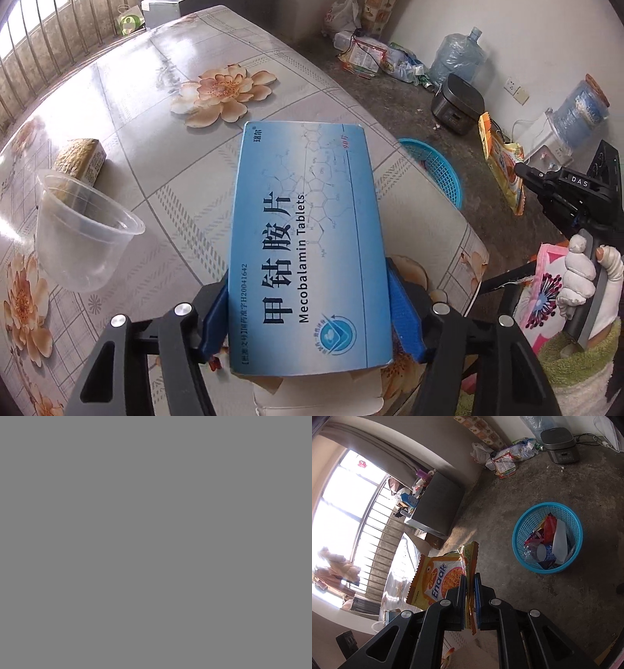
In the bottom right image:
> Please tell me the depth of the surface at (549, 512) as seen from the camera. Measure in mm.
~400mm
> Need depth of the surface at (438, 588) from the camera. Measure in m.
~0.140m
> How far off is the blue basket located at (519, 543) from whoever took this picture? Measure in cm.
~44.7cm
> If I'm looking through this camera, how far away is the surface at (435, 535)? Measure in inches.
~50.1in
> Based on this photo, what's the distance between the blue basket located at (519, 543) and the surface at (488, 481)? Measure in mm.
~891mm
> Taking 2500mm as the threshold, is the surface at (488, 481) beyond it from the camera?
no
